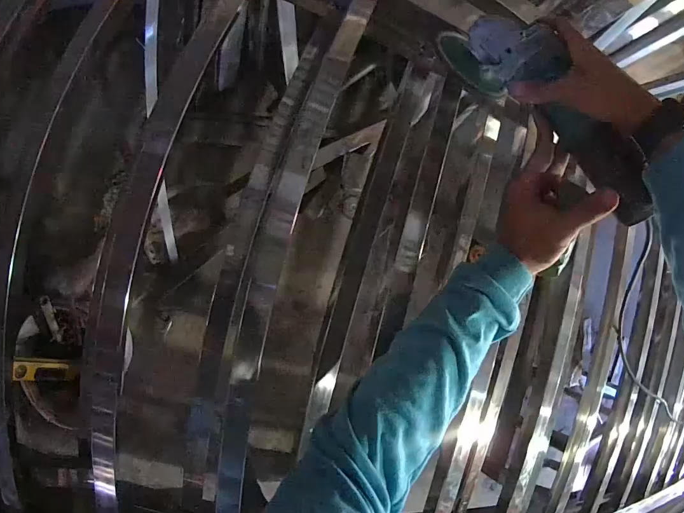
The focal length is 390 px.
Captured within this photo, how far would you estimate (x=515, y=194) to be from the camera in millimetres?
329

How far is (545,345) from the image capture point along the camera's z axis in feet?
1.48

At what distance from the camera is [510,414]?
46.4cm

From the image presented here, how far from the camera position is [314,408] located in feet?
1.37

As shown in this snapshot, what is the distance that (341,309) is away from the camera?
434mm

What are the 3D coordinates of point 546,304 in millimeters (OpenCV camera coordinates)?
(262, 62, 454)

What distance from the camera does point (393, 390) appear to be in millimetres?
299

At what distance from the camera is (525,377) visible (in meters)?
0.46

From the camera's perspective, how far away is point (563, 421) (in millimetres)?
467

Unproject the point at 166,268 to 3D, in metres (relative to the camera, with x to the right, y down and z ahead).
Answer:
(-0.527, 0.029, 1.085)

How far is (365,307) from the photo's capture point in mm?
408
